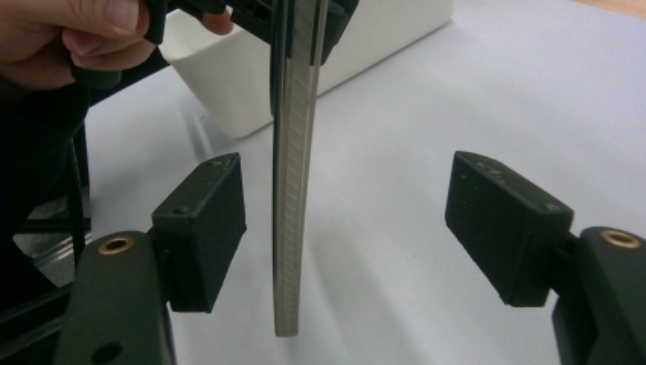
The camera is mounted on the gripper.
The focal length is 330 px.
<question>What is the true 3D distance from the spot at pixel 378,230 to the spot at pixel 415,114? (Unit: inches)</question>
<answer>The straight-line distance between the spot at pixel 378,230 and the spot at pixel 415,114 is 4.5 in.</answer>
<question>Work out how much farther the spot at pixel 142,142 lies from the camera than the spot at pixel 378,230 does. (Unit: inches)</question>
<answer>From the camera, the spot at pixel 142,142 is more distant than the spot at pixel 378,230 by 5.5 in.</answer>
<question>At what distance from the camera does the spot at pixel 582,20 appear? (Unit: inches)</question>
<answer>The distance from the camera to the spot at pixel 582,20 comes out to 11.7 in.</answer>
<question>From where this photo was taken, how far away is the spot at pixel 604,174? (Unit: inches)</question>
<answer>The camera sees the spot at pixel 604,174 at a depth of 8.1 in.</answer>
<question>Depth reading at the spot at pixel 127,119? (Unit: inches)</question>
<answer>The distance between the lens and the spot at pixel 127,119 is 15.8 in.</answer>
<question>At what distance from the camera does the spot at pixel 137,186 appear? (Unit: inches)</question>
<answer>Measured from the camera, the spot at pixel 137,186 is 12.6 in away.</answer>
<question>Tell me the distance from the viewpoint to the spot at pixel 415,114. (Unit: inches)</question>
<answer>The spot at pixel 415,114 lies at roughly 11.0 in from the camera.</answer>
